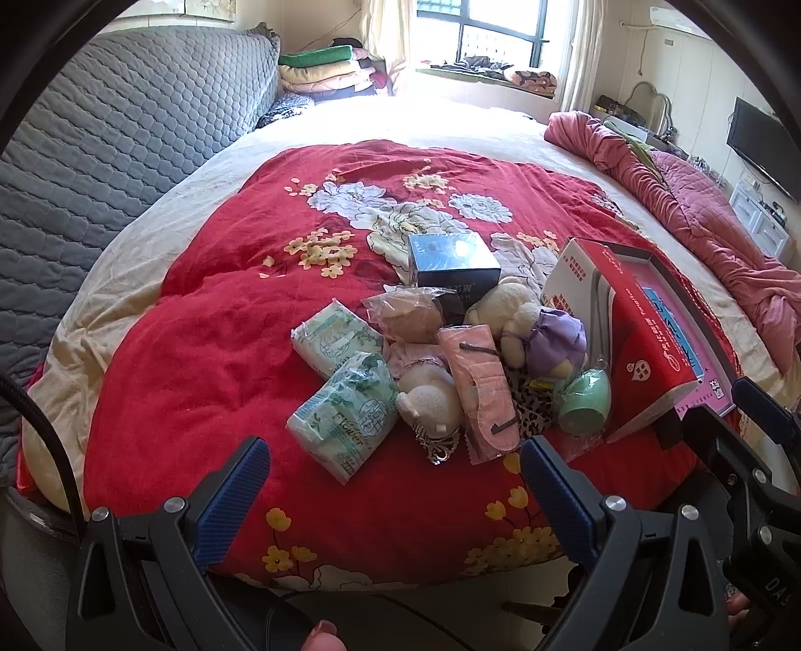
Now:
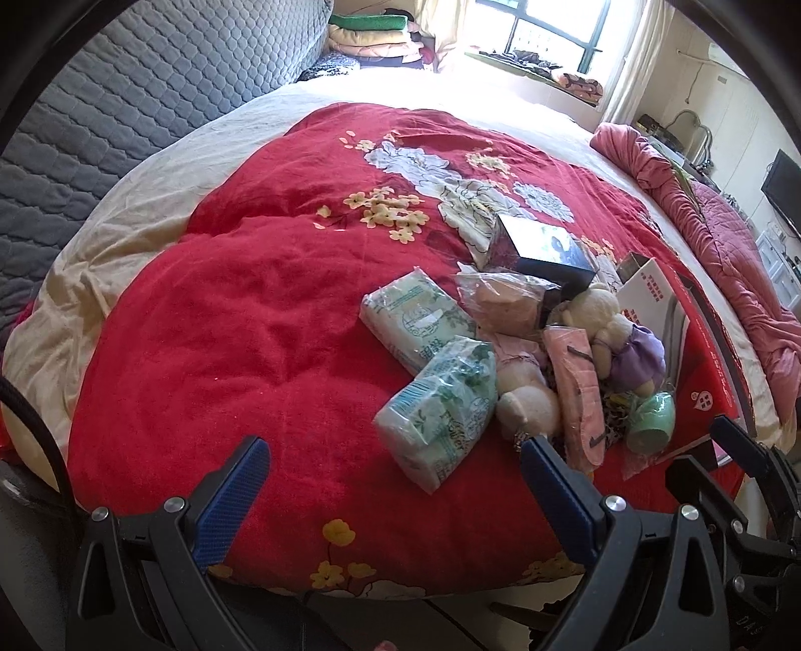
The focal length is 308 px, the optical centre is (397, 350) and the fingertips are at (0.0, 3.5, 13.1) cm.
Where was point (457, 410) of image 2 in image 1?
[348, 411]
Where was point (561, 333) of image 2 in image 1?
[452, 333]
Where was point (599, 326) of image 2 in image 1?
[505, 319]
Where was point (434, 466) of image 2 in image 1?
[336, 459]
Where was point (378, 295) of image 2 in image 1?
[301, 328]
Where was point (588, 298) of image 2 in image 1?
[493, 295]
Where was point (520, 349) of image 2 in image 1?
[425, 353]
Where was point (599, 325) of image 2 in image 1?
[505, 318]
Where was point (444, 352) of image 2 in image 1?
[343, 366]
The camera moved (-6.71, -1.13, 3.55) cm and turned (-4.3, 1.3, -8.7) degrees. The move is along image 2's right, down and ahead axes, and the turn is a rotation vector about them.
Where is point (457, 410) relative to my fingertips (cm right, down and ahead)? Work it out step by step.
Match in image 1: (348, 411)
Lens distortion: small
With the camera's turn undone = (348, 411) rotated by (4.3, -1.3, 8.7) degrees = (335, 379)
Shift in x = 335 - 457 = -122 px
Pixels from centre = 335 - 397 = -62 px
Depth = (focal length * move right - pixels from centre * move ahead) / shift = (308 * (-6.71) - (-62) * 3.55) / (-122) = (-2066.68 - (-220.1)) / (-122) = -1846.58 / (-122) = 15.1 cm
Right of the camera = (x - centre x) * depth / focal length = (457 - 397) * 15.1 / 308 = 2.9 cm
Down from the camera = (y - centre y) * depth / focal length = (410 - 350) * 15.1 / 308 = 2.9 cm
Offset = (right, down, depth) - fingertips = (2.9, 2.9, 15.1) - (0.0, 3.5, 13.1) = (2.9, -0.6, 2.0) cm
Between the fingers? no
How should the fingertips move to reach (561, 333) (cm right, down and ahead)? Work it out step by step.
Match in image 1: (452, 333)
Lens distortion: too large to triangulate
Estimated depth ≈ 17.5 cm
Right of the camera ≈ 10.4 cm
Down from the camera ≈ -1.1 cm
Offset = (right, down, depth) - fingertips = (10.4, -1.1, 17.5) - (0.0, 3.5, 13.1) = (10.4, -4.6, 4.4) cm
Between the fingers? no
